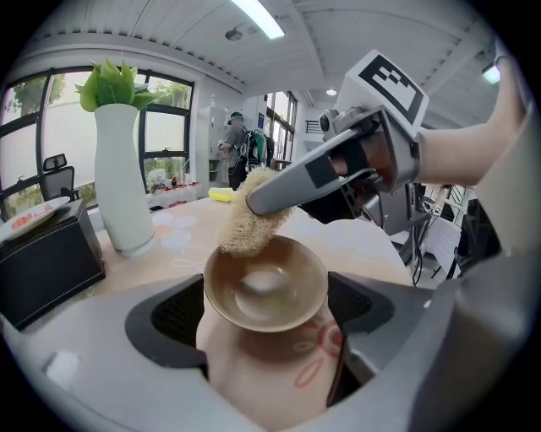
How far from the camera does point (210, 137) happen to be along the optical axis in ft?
6.26

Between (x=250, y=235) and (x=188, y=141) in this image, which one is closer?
(x=250, y=235)

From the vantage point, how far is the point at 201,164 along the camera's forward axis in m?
2.13

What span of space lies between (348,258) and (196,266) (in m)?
0.26

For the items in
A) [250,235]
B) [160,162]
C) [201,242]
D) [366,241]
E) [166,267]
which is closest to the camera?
[250,235]

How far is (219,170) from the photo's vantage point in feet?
7.77

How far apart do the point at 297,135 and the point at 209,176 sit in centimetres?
551.8

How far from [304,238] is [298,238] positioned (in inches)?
0.55

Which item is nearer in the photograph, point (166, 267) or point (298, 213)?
point (166, 267)

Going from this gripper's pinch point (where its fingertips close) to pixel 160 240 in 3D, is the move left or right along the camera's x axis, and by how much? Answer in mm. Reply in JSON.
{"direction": "left", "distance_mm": 206}

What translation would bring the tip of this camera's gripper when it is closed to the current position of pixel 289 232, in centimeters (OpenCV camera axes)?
(4.2, -1.1, 17.1)

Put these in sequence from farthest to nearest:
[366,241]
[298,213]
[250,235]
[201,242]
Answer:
[298,213] > [366,241] > [201,242] > [250,235]

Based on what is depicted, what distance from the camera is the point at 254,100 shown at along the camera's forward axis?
2.96m

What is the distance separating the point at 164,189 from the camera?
1780 mm

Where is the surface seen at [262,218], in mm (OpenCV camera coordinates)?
(-4, 4, 115)

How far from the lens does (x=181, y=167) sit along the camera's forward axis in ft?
7.37

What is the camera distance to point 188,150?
7.241ft

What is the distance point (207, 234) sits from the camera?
0.23 metres

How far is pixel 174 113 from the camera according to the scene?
170.1cm

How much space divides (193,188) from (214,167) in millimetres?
553

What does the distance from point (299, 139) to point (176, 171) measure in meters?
5.87

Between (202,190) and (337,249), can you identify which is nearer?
(337,249)

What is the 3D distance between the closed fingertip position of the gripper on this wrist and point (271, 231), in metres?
0.04

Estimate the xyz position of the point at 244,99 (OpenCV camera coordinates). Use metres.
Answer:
(-0.595, -3.018, 2.683)

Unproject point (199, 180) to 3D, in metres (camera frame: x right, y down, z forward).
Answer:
(-1.311, -0.635, 2.276)

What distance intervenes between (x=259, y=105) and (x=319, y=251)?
4.57 m
